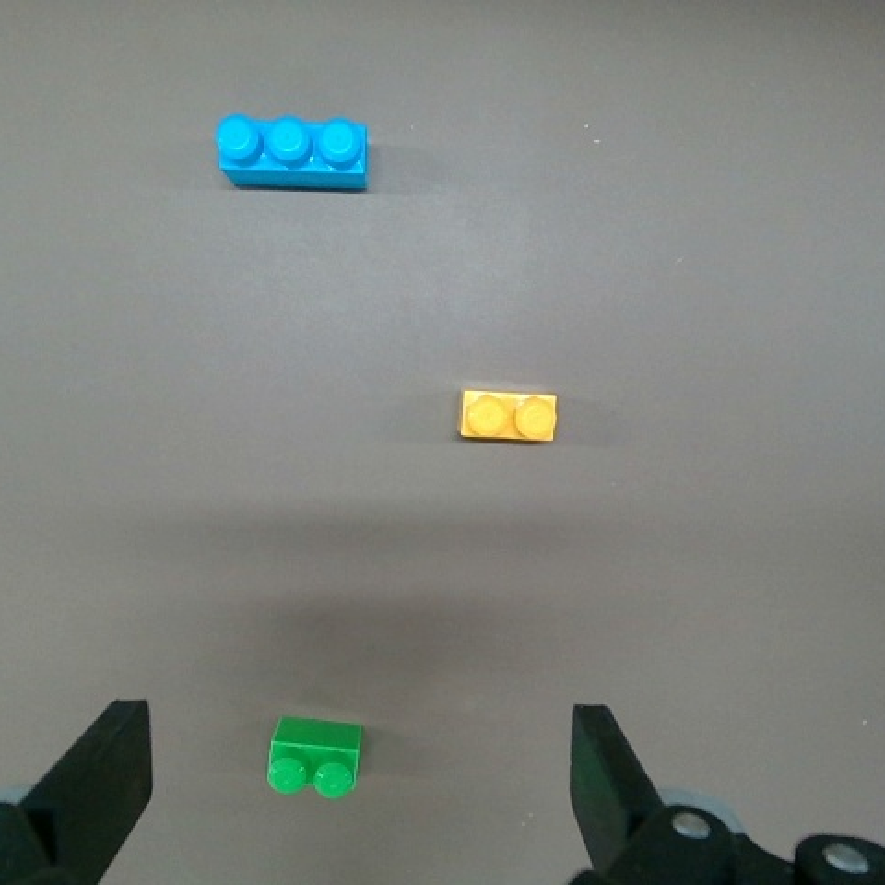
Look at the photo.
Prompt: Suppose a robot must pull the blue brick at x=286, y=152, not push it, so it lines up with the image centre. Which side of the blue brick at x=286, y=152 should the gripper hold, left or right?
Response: Right.

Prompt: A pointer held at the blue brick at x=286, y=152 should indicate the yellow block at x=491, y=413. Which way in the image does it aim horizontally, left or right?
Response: Right.

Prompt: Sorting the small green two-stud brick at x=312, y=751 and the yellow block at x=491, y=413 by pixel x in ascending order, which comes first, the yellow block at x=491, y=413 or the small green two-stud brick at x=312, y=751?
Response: The small green two-stud brick.

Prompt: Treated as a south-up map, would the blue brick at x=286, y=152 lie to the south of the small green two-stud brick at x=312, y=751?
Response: Yes.

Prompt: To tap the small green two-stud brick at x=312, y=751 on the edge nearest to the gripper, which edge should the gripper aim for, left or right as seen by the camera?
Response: Right.

